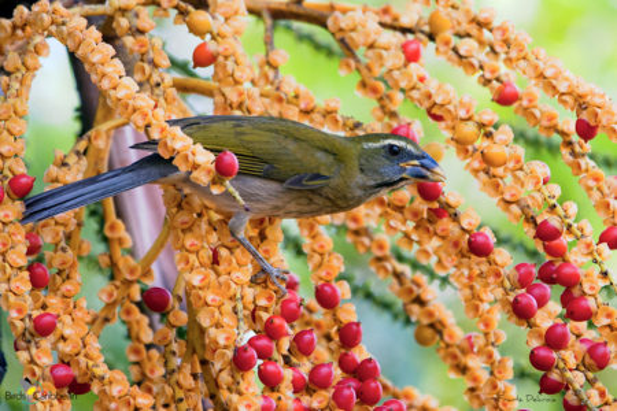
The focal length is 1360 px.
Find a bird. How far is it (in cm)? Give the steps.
Pixel: (265, 173)
Endpoints: (26, 202), (438, 165)
Span in the image = sqrt((438 - 26)^2 + (202 - 165)^2) = 414 px
Physical span: about 21.0 cm
Depth = focal length * physical span / span in the image = 1360 * 21.0 / 414 = 69.0 cm
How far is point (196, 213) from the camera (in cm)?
60.9
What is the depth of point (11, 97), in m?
0.609
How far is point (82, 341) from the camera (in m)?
0.588
